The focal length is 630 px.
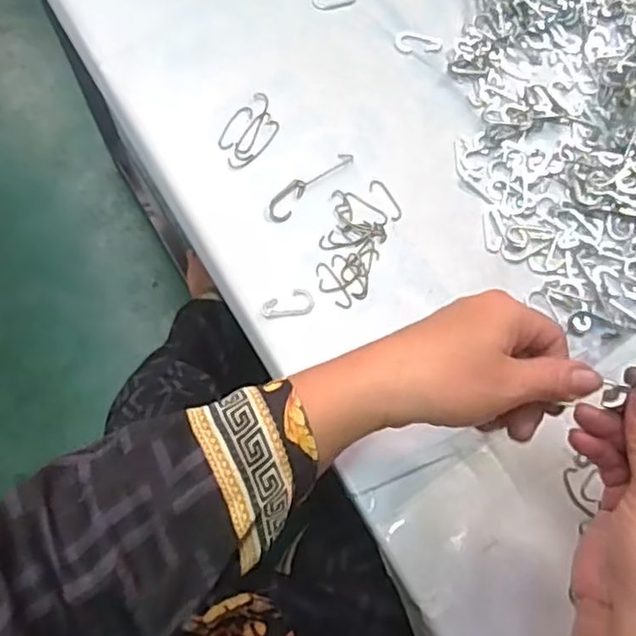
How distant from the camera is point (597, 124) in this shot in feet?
1.615

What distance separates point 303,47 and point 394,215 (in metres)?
0.160

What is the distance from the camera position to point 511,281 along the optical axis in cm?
45.7

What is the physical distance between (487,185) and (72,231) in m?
1.001

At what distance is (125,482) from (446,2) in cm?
45.0

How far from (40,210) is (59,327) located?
0.242 m

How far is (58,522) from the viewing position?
27.9cm

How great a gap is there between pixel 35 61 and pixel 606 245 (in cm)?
131.6

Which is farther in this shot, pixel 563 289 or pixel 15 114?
pixel 15 114

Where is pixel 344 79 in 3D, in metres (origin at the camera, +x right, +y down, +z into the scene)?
(0.021, -0.190, 0.482)

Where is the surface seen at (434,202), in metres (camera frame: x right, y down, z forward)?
(0.087, -0.088, 0.467)

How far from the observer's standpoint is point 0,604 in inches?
9.94

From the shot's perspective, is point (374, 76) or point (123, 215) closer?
point (374, 76)

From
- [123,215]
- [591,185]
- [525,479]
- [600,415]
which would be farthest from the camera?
[123,215]

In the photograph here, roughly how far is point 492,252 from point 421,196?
2.57 inches

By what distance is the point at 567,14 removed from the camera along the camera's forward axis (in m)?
0.512

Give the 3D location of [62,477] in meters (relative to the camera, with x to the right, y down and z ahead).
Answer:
(-0.115, 0.070, 0.294)

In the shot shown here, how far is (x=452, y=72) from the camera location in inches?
19.34

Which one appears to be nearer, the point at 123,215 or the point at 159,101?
the point at 159,101

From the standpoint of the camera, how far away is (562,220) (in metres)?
0.467

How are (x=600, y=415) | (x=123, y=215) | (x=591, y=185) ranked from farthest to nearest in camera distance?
1. (x=123, y=215)
2. (x=591, y=185)
3. (x=600, y=415)

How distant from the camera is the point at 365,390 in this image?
0.971 ft

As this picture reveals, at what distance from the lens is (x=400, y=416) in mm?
299
